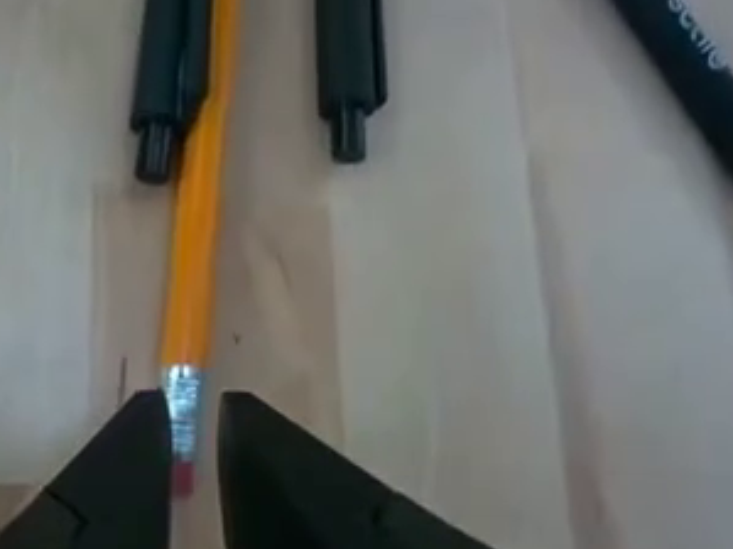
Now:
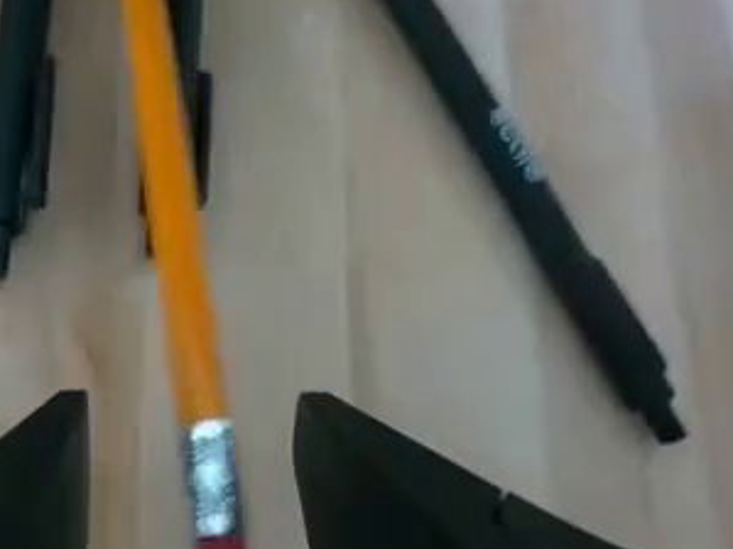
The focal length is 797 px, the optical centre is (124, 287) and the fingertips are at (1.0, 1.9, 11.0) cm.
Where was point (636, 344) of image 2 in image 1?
out of view
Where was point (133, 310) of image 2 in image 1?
[322, 216]
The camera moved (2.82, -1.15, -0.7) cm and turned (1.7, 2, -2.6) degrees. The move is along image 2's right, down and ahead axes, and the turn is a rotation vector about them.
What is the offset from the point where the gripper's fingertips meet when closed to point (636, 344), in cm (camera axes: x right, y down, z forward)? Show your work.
In image 1: out of view, so can't triangulate
Depth ≈ 17.4 cm
Right of the camera = (x - centre x) · depth / focal length = (636 - 124) · 17.4 / 797 = 11.2 cm
Down from the camera = (y - centre y) · depth / focal length = (344 - 287) · 17.4 / 797 = 1.2 cm
Offset = (right, down, depth) - fingertips = (11.2, 1.2, 17.4) - (1.0, 1.9, 11.0) = (10.2, -0.7, 6.4) cm
Between the fingers? no
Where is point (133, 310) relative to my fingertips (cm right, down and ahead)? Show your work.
In image 1: (322, 216)
Lens distortion: small
Without the rotation = (322, 216) rotated by (-1.7, -2, 2.6) degrees = (295, 249)
Parallax in x = 295 - 133 = 162 px
Pixels from centre = 295 - 124 = 171 px
Depth = (focal length · move right - pixels from centre · move ahead) / parallax = (797 · 2.82 - 171 · (-0.7)) / 162 = (2247.54 - (-119.7)) / 162 = 2367.24 / 162 = 14.6 cm
Right of the camera = (x - centre x) · depth / focal length = (133 - 124) · 14.6 / 797 = 0.2 cm
Down from the camera = (y - centre y) · depth / focal length = (310 - 287) · 14.6 / 797 = 0.4 cm
Offset = (right, down, depth) - fingertips = (0.2, 0.4, 14.6) - (1.0, 1.9, 11.0) = (-0.8, -1.5, 3.6) cm
Between the fingers? no
